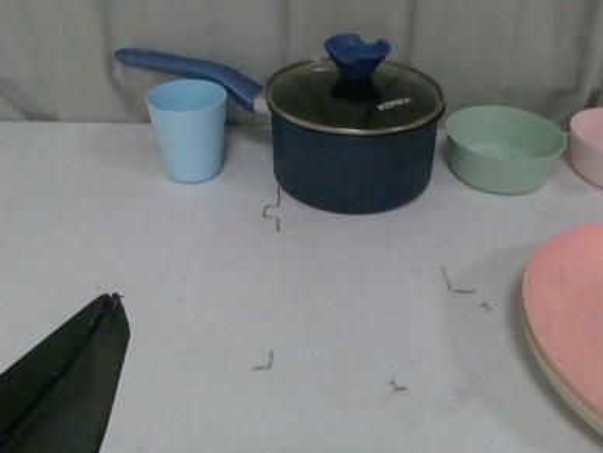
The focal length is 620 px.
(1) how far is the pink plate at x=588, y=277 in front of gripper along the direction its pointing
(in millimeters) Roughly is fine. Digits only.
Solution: 292
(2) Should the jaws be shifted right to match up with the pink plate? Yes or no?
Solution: yes
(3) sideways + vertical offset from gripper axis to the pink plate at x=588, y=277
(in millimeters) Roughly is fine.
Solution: right: 206; down: 240
